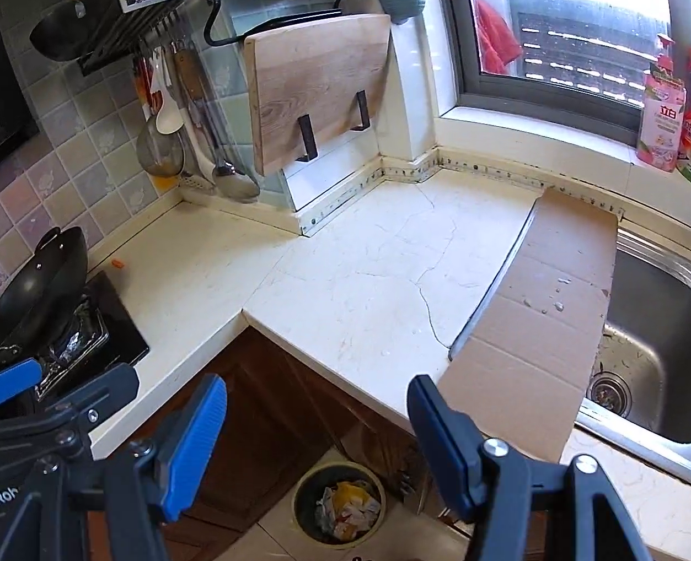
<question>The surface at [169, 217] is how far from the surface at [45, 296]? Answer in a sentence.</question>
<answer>distance from the surface at [45, 296] to the surface at [169, 217] is roughly 48.7 centimetres</answer>
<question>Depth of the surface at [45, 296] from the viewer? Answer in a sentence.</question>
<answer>Seen from the camera, the surface at [45, 296] lies at a depth of 37.6 centimetres.</answer>
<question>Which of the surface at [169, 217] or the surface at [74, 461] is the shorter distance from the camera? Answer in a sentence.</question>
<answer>Weighing the surface at [169, 217] against the surface at [74, 461] for camera distance, the nearer is the surface at [74, 461].</answer>
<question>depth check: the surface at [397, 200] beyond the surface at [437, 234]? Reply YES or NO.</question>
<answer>YES</answer>
